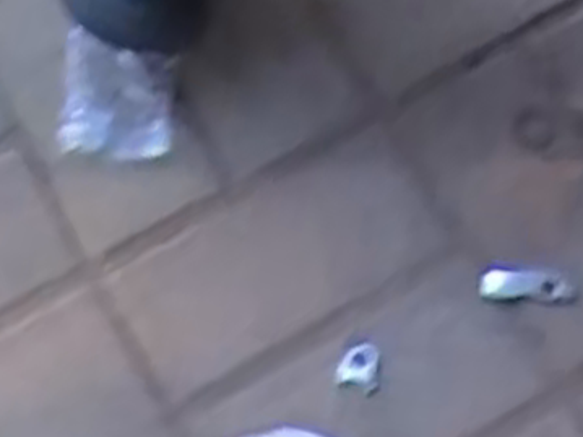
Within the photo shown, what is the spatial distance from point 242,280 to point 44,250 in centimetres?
11.5

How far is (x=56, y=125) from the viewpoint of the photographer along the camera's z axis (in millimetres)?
759

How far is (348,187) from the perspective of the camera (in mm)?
733

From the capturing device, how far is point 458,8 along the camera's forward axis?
2.515 feet

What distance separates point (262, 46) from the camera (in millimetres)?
767

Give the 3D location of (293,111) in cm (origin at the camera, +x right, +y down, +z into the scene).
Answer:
(0.1, -6.6, 77.0)

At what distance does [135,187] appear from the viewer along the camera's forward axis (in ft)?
2.434

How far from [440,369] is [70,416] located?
20.6cm

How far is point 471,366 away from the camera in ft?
2.325

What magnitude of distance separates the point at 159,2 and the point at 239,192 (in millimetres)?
117

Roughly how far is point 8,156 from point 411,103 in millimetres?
245

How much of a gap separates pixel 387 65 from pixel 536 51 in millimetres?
115

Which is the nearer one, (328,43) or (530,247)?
(530,247)

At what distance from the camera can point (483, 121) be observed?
2.471ft

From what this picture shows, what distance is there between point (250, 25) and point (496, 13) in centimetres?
15.9

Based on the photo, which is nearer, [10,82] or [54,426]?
[54,426]

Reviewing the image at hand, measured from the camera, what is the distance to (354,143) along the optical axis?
750 millimetres

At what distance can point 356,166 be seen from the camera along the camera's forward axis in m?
0.736

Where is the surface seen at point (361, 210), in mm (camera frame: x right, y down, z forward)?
(41, -5, 735)

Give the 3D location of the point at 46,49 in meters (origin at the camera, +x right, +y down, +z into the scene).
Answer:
(-0.145, -0.100, 0.747)

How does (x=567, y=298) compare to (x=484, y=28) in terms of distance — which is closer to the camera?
(x=567, y=298)
